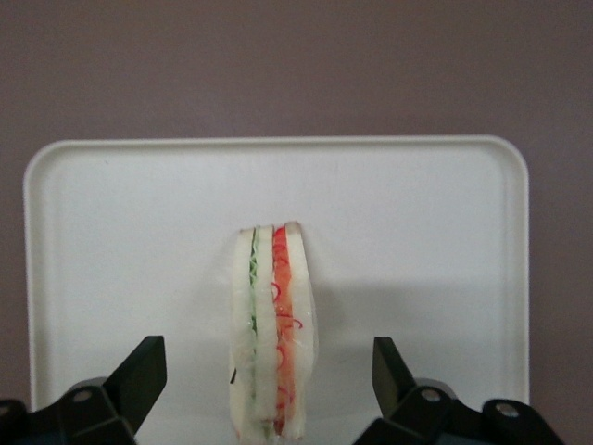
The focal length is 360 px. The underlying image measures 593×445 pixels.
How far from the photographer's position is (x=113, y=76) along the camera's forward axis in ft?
0.875

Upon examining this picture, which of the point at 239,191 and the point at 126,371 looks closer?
the point at 126,371

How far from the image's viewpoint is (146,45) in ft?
0.875

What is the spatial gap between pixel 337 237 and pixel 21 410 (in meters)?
0.206

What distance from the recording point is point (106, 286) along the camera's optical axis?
10.54 inches

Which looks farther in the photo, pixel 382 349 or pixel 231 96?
pixel 231 96

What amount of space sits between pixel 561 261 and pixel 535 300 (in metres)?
0.037

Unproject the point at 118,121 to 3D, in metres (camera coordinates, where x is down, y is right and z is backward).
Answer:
(-0.079, -0.135, -0.267)

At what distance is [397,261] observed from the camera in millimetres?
274

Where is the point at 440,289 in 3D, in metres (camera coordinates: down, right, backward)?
(0.048, 0.109, -0.276)

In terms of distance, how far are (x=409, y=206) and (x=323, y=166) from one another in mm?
72

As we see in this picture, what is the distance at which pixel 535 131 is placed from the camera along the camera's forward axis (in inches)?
10.90

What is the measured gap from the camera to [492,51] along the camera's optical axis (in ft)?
0.900

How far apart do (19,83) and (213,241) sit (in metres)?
0.184

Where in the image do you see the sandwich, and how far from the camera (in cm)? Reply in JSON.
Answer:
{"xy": [272, 329], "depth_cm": 21.2}

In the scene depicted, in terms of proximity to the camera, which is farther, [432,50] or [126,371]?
[432,50]

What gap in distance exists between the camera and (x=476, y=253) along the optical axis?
276 mm

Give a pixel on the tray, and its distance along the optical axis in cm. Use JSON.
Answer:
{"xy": [120, 241], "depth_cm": 26.7}

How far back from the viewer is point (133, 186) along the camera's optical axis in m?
0.267
